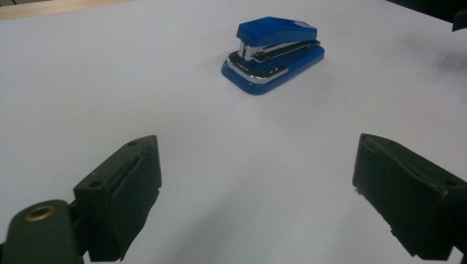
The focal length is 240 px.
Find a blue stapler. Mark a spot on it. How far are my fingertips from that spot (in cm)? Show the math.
Where the fingertips would meet: pixel (253, 147), depth ≈ 11.4 cm
Blue stapler: pixel (279, 50), depth ≈ 25.1 cm
Forward = object depth − fingertip depth = 25.1 − 11.4 = 13.7 cm
Right of the fingertips ≈ 3.8 cm
Down from the fingertips ≈ -9.4 cm
Total distance = √(forward² + right² + down²) = √(13.7² + 3.8² + (-9.4)²) = 17.0 cm
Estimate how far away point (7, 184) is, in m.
0.149
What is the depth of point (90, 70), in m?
0.233
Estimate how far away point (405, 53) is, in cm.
34.3
